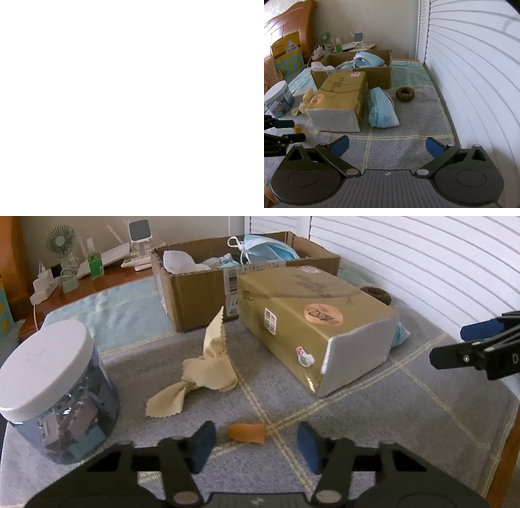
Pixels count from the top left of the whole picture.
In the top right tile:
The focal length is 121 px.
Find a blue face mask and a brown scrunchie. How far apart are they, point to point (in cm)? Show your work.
Blue face mask: pixel (381, 109), depth: about 21.3 cm
Brown scrunchie: pixel (405, 94), depth: about 25.0 cm
Difference across the image: about 5.7 cm
Depth difference = 25.0 - 21.3 = 3.7 cm
Distance = sqrt(difference across the image^2 + depth difference^2) = sqrt(5.7^2 + 3.7^2) = 6.8 cm
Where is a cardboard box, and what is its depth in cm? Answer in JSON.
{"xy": [379, 75], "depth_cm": 27.8}
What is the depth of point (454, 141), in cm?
19.1
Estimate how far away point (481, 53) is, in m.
0.124
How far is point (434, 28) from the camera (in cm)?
31.9
